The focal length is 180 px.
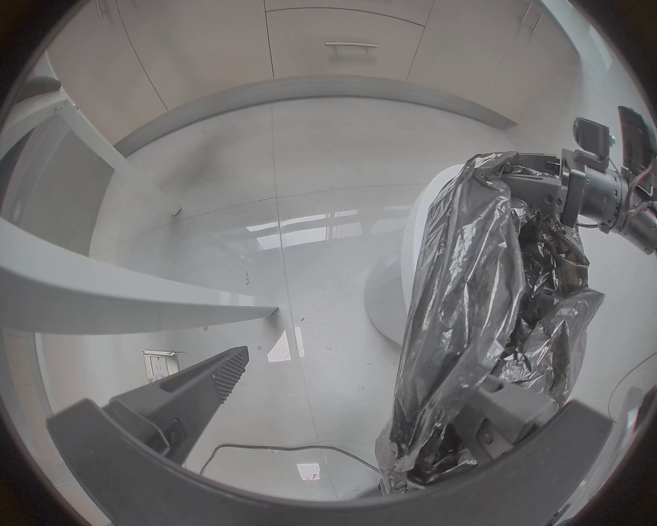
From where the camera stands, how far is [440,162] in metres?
0.46

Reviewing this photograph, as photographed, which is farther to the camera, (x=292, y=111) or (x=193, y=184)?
(x=292, y=111)

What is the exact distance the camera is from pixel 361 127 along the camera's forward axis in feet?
1.57

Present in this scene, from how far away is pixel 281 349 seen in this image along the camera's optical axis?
12.51 inches

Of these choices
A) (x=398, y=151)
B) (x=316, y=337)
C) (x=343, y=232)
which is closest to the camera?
(x=316, y=337)

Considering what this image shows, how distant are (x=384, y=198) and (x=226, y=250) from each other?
1.288 feet

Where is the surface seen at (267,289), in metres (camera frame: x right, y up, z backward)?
(-0.122, -0.052, -0.346)

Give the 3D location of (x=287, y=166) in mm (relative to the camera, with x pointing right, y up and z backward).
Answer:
(-108, 254, -423)

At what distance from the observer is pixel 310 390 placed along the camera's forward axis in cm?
30.0

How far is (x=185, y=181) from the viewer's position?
401 mm

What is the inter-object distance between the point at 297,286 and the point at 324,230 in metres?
0.13

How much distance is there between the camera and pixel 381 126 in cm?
48.9

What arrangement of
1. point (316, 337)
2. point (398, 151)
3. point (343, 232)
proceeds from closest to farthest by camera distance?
point (316, 337), point (343, 232), point (398, 151)

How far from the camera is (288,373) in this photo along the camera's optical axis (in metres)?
0.31

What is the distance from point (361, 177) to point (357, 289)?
11.16 inches

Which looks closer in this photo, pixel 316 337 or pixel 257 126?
pixel 316 337

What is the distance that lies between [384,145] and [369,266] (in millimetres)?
388

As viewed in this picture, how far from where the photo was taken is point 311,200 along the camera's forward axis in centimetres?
40.1

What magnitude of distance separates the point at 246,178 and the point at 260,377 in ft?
1.53

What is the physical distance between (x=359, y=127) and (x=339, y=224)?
0.37 m

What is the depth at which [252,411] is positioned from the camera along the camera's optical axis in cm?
27.8

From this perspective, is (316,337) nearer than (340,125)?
Yes

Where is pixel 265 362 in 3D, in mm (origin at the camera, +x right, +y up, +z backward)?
(-123, -194, -308)
